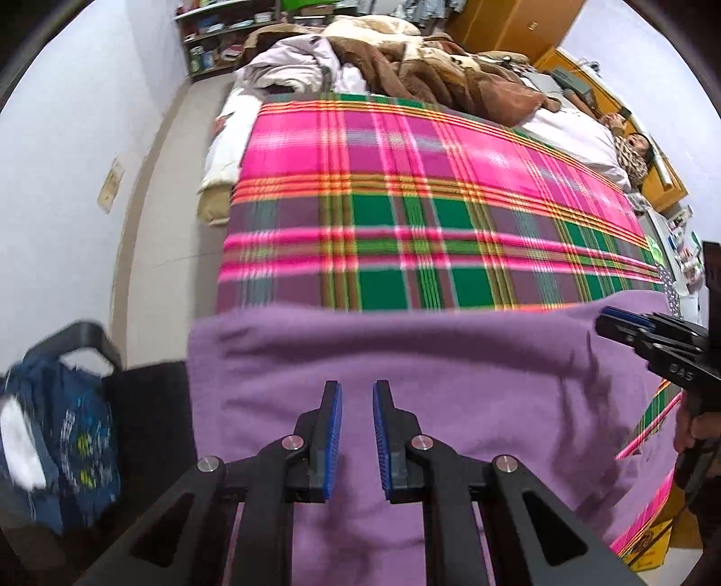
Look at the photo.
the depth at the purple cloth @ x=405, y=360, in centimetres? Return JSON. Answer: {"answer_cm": 17.7}
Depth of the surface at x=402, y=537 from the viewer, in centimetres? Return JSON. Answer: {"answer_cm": 14.1}
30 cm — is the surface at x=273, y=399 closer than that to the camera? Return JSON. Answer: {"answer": true}
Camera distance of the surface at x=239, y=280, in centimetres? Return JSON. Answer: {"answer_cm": 18.5}
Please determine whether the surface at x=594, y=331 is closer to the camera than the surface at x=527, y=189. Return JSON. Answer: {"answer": true}
